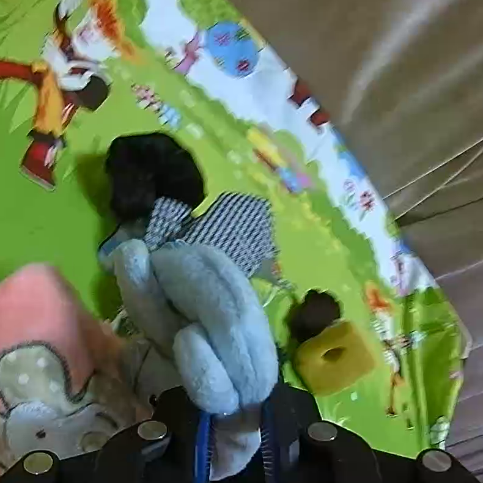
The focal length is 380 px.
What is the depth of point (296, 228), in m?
0.475
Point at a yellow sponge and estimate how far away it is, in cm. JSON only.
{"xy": [336, 358], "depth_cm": 31.4}
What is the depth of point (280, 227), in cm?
43.9
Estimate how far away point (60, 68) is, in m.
0.253
